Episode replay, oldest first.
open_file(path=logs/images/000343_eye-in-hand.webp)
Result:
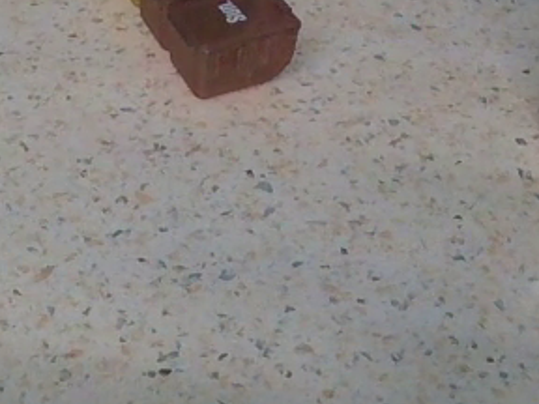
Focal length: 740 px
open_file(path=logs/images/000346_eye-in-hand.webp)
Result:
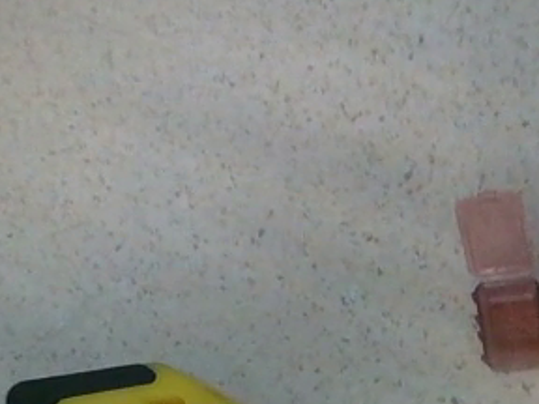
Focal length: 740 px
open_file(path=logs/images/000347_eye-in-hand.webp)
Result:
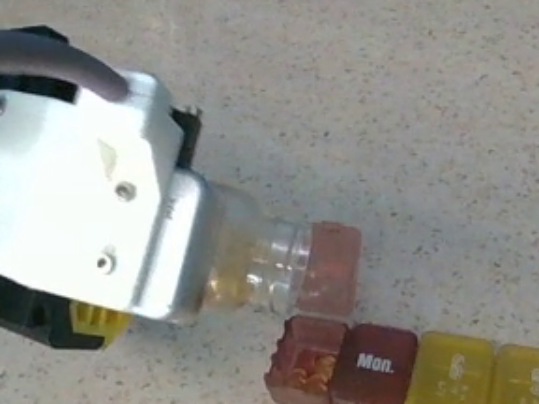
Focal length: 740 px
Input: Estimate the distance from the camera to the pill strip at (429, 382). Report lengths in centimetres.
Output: roughly 28.6 centimetres
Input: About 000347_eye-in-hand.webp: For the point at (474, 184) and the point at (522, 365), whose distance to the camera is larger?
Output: the point at (474, 184)
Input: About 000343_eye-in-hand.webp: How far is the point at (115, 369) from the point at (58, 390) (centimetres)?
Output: roughly 1.4 centimetres
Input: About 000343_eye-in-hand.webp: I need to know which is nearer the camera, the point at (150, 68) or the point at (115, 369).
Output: the point at (115, 369)
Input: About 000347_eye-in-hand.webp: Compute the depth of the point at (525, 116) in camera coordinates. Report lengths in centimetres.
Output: roughly 42.4 centimetres
